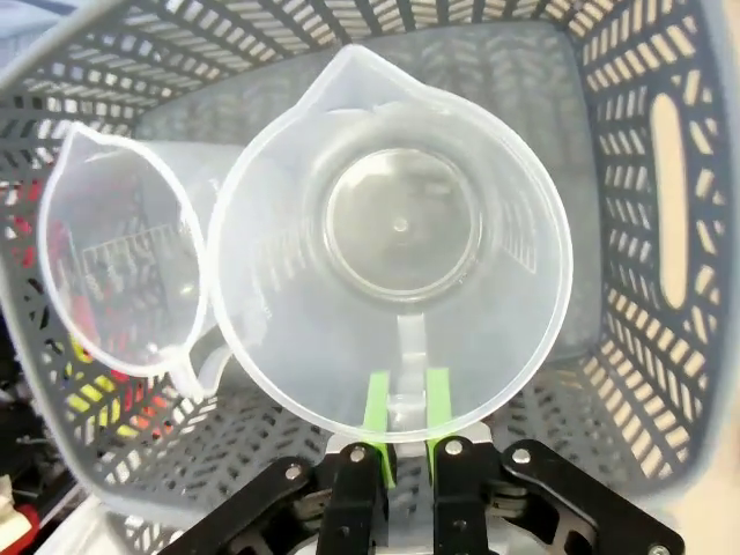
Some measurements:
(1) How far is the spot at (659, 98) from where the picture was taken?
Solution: Approximately 12 cm.
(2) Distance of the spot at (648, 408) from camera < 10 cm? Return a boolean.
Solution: False
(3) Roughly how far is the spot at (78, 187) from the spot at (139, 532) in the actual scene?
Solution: Approximately 21 cm.
